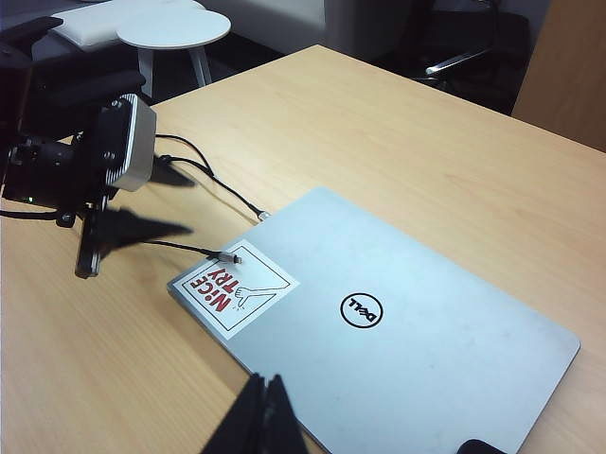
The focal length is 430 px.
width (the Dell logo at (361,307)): 39 mm
